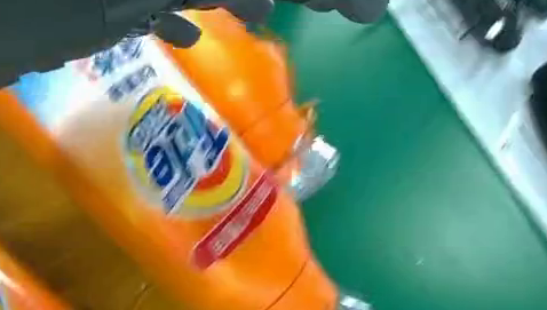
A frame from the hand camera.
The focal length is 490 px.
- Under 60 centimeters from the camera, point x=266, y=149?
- Yes.
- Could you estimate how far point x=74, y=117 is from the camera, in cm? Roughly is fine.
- 20 centimeters.
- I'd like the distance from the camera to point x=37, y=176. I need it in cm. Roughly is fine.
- 25 centimeters.
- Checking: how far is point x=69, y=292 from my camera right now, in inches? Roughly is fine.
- 9 inches.
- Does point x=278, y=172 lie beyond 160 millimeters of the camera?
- Yes.
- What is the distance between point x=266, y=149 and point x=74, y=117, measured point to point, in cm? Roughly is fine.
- 12 centimeters.
